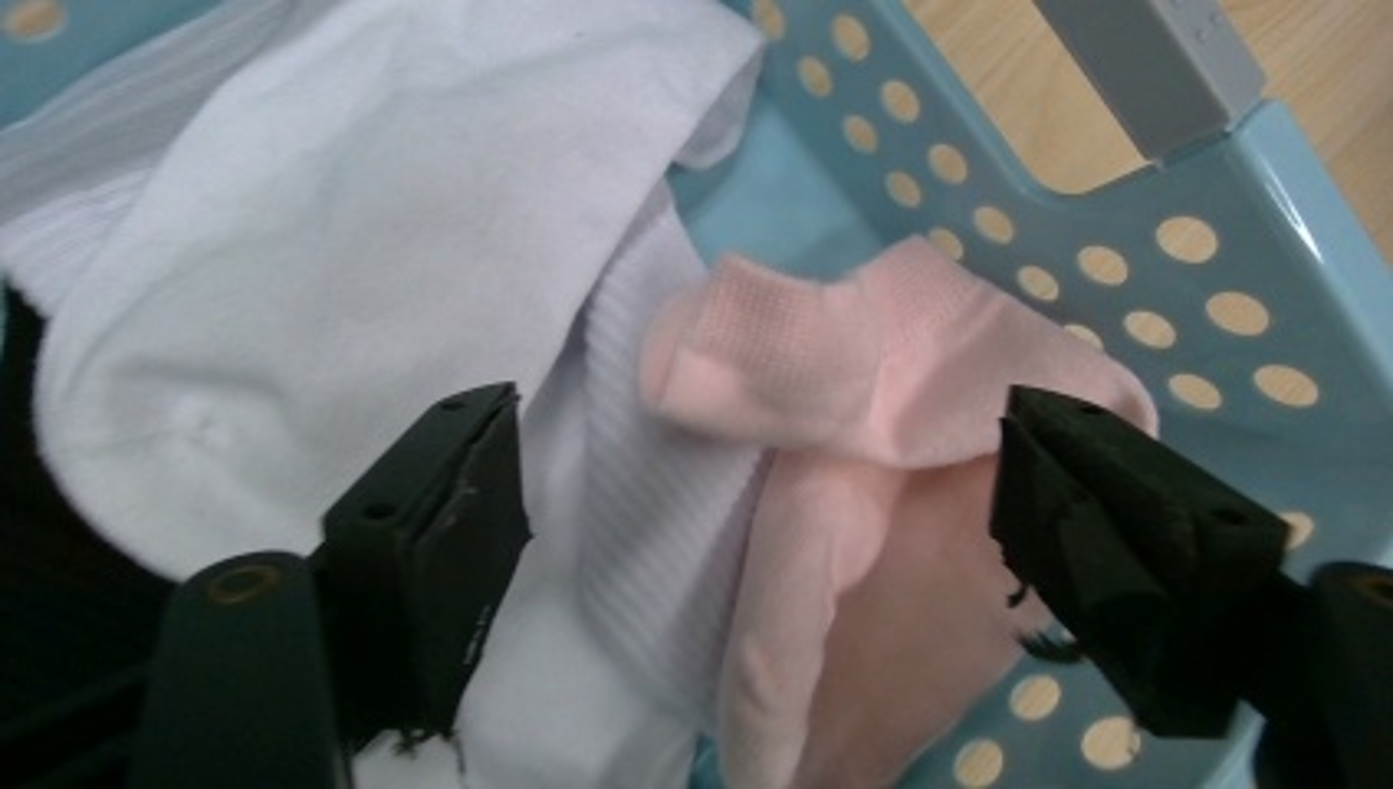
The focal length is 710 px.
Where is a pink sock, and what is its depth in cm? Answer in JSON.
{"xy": [852, 369], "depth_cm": 13.1}
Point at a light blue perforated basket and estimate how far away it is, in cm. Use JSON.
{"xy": [1246, 320], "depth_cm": 11.3}
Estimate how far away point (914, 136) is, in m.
0.139
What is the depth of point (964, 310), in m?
0.142
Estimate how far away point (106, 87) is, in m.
0.129
